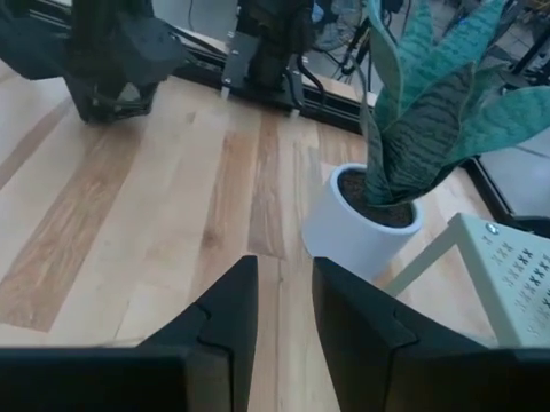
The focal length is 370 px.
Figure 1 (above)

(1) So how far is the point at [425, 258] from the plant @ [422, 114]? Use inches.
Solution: Approximately 4.1 inches.
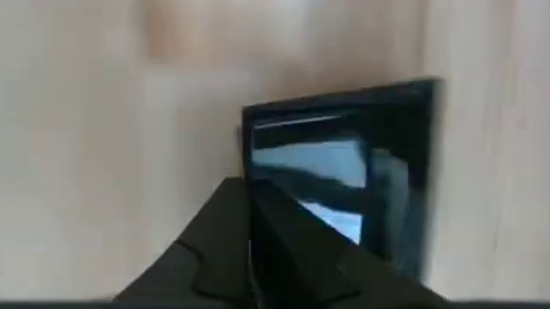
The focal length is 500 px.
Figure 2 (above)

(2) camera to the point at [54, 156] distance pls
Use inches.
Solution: 4.7 inches or so.
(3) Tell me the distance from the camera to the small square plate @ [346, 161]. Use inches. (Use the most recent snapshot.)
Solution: 5.5 inches or so.
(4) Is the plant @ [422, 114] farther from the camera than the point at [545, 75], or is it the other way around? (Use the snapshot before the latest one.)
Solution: The point at [545, 75] is further.
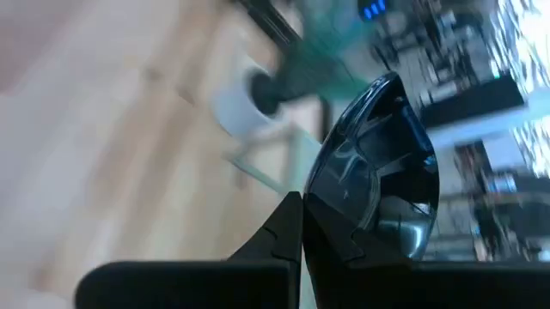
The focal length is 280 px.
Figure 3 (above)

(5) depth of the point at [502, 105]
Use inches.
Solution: Close to 134.8 inches.
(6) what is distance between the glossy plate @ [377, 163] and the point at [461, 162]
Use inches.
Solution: roughly 156.8 inches
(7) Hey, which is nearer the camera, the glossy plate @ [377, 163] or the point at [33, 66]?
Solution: Closer: the glossy plate @ [377, 163]
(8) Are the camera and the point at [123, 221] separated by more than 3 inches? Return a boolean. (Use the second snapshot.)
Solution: True
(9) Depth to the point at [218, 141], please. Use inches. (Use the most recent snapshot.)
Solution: 16.8 inches.
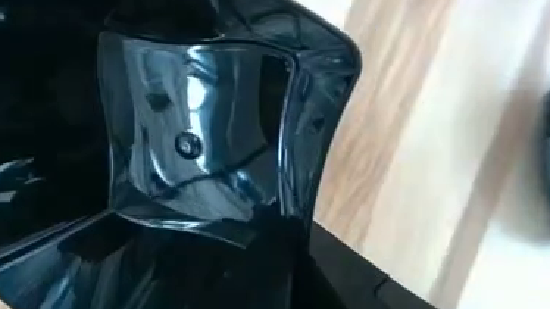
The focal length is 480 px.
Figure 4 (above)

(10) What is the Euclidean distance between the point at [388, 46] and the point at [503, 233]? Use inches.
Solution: Roughly 4.4 inches in a straight line.
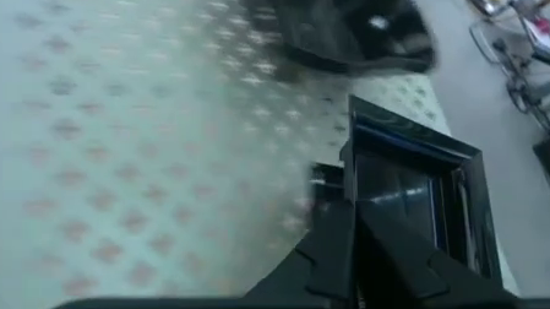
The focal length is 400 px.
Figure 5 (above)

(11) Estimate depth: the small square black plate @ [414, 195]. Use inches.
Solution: 5.3 inches or so.
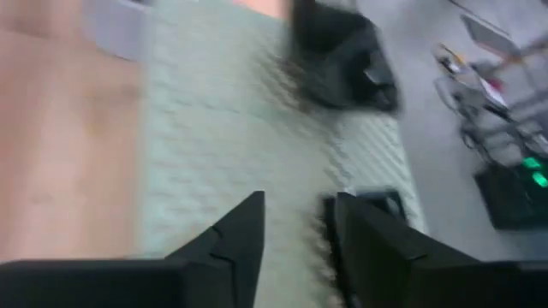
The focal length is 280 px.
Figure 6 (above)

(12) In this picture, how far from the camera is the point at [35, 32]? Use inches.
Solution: 10.4 inches or so.
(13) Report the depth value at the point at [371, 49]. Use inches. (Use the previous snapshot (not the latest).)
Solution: Estimated at 7.1 inches.
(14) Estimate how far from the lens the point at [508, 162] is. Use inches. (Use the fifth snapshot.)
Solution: Looks like 76.7 inches.
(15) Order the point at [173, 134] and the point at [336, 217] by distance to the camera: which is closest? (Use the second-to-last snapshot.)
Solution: Pretty sure it's the point at [336, 217].
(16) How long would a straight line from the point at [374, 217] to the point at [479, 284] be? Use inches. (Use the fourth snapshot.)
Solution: ~2.7 inches
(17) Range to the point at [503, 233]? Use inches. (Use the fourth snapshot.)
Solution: Around 9.6 inches.
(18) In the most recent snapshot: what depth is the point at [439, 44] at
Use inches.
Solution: Close to 105.6 inches.
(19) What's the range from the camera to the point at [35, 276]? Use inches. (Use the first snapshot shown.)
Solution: Roughly 10.3 inches.
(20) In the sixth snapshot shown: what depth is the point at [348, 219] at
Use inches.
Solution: Approximately 3.5 inches.
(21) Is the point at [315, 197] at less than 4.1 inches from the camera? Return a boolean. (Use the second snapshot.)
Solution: False
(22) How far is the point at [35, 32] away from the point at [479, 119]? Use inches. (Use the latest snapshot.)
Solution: It's about 117.4 inches.
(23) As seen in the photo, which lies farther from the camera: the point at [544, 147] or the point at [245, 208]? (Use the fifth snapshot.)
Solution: The point at [544, 147], by depth.
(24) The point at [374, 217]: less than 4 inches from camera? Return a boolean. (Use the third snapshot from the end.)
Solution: False
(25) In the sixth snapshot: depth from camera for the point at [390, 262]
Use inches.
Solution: It's 2.6 inches away.
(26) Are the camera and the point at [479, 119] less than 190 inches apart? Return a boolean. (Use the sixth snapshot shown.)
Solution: True
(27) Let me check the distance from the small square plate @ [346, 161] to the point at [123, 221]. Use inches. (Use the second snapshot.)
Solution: Roughly 2.5 inches.
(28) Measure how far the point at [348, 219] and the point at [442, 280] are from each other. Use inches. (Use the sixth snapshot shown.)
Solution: It's about 1.7 inches.
